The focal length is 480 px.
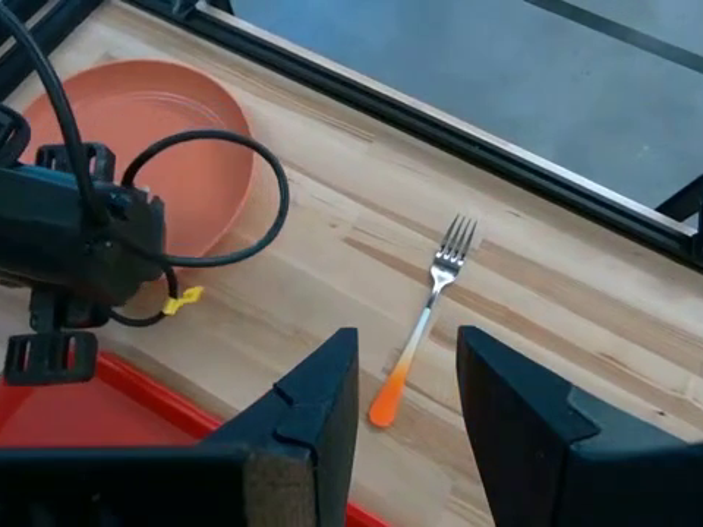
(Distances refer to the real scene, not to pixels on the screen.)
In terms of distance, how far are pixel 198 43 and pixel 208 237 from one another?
10.05 inches

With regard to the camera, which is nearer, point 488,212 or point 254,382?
point 254,382

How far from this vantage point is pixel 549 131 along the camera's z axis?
1549 millimetres

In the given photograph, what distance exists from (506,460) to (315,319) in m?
0.366

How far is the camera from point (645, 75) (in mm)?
1626

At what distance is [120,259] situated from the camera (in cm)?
25.9

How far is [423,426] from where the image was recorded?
405mm

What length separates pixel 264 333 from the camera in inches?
17.10

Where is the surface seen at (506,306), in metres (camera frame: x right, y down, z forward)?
(0.144, 0.040, 0.440)

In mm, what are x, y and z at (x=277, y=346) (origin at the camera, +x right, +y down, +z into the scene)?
(-66, 74, 430)

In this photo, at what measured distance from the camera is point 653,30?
1.696 m

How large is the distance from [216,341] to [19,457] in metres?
0.412

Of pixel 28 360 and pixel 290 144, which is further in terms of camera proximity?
pixel 290 144

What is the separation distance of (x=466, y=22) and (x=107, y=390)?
69.13 inches

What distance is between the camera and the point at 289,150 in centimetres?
50.1

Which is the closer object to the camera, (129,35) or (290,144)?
(290,144)

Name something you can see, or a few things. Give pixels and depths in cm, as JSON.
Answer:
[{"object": "fork", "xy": [421, 318], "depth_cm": 43.5}]

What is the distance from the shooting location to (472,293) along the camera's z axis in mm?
445
